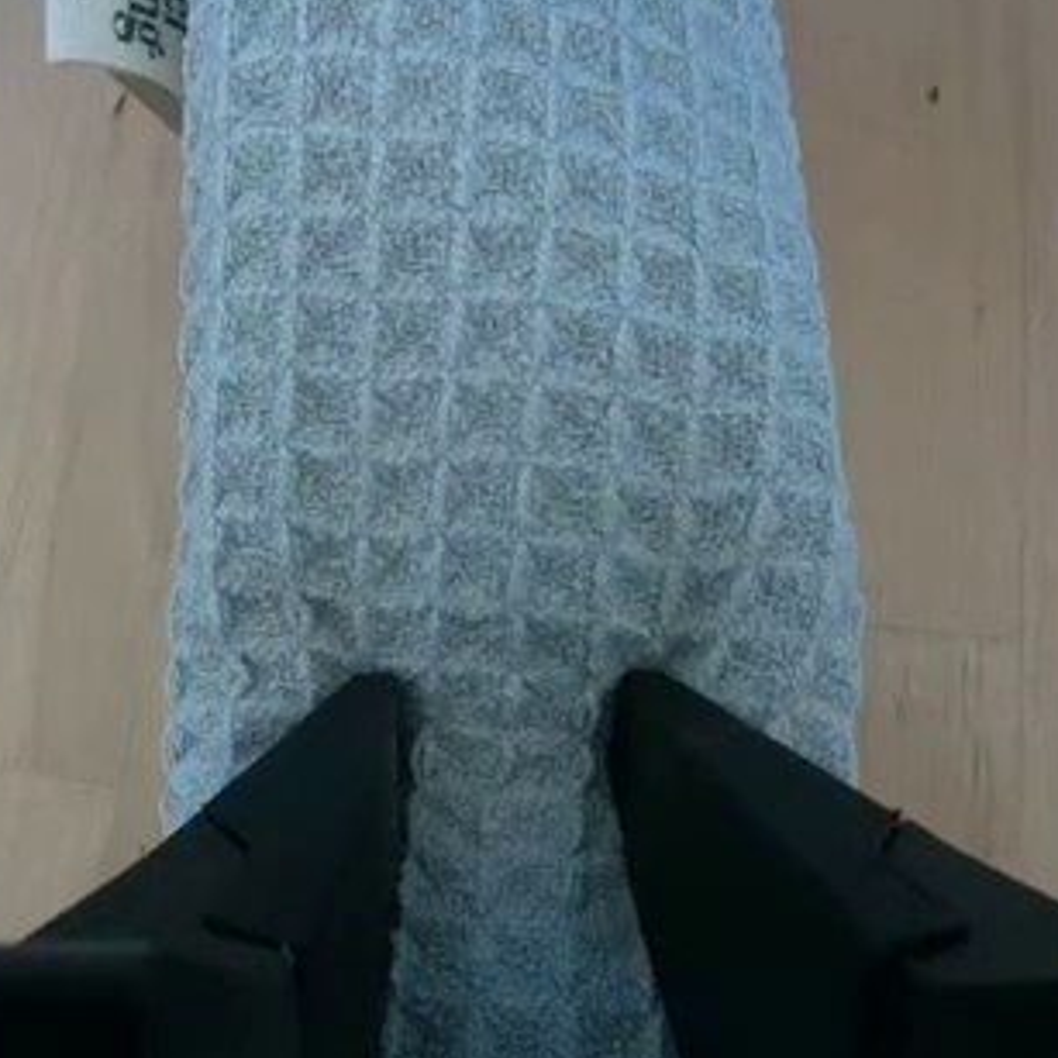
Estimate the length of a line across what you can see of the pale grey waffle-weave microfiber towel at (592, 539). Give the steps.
Real size ≈ 6.4 cm
Endpoints: (180, 539), (852, 539)
Size in pixels = 852 - 180 = 672 px
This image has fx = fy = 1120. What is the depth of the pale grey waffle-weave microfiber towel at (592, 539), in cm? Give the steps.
Depth = focal length * real size / size in pixels = 1120 * 6.4 / 672 = 10.7 cm
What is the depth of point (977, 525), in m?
0.11
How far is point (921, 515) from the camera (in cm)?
11.4
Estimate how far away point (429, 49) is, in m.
0.11
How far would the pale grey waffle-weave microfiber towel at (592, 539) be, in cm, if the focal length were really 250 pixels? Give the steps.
Depth = focal length * real size / size in pixels = 250 * 6.4 / 672 = 2.4 cm
